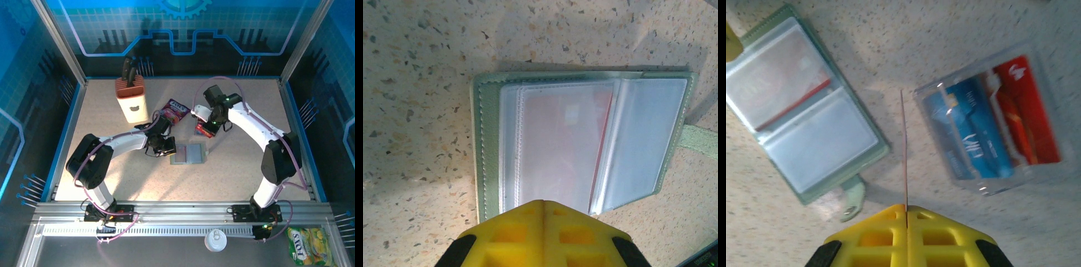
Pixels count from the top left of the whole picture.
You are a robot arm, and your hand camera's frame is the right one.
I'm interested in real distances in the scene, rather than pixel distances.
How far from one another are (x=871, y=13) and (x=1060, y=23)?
17.8 cm

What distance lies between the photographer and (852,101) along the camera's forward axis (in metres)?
0.20

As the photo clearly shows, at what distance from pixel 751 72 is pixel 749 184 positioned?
109 millimetres

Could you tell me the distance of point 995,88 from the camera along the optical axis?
0.533 ft

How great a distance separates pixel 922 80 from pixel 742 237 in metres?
0.24

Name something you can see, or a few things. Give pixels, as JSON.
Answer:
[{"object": "clear plastic tray", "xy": [987, 186]}]

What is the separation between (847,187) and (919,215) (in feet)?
0.49

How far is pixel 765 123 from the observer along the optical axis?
20.0 cm

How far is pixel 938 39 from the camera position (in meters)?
0.20

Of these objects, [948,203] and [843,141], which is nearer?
[843,141]

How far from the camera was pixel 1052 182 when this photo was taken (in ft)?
0.74

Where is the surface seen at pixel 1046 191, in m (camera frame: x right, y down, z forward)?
(0.151, 0.059, 0.228)

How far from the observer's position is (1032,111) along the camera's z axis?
0.16m

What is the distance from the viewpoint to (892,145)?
0.21 m

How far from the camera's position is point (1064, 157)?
8.79 inches

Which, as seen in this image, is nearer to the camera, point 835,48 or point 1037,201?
point 835,48

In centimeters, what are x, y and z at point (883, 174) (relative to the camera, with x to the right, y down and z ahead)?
(-2.1, 3.9, 21.9)

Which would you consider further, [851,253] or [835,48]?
[835,48]
